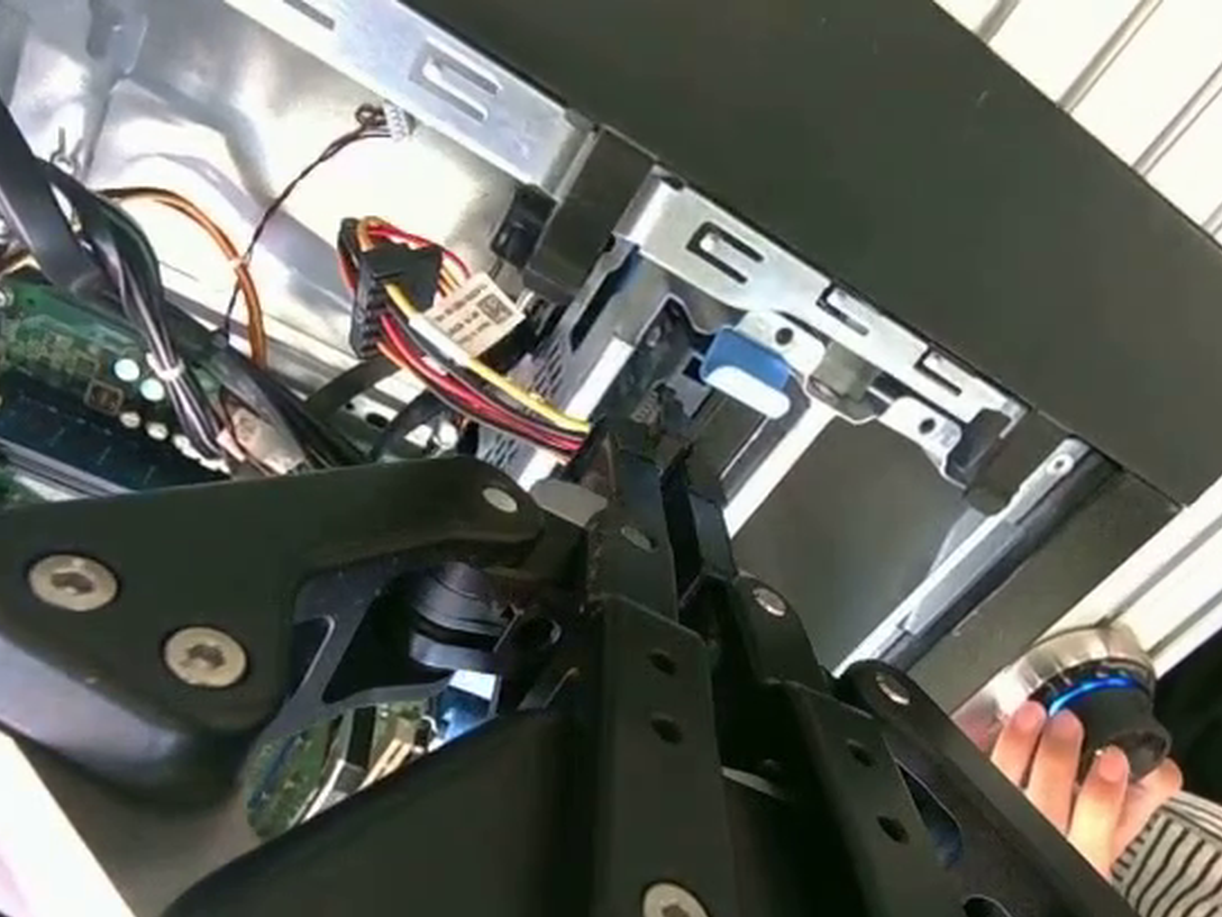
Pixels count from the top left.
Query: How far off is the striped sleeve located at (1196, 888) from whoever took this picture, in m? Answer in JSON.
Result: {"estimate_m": 0.687}
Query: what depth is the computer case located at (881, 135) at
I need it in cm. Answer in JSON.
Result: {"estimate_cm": 12.6}
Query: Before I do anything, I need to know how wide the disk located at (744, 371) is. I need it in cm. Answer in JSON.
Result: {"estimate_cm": 1.1}
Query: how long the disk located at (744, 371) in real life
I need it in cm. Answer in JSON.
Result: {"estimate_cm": 1.7}
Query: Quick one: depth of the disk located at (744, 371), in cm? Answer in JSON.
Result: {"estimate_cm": 15.6}
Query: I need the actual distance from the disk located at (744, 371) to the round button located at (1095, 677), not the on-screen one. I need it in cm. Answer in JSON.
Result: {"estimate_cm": 34.9}
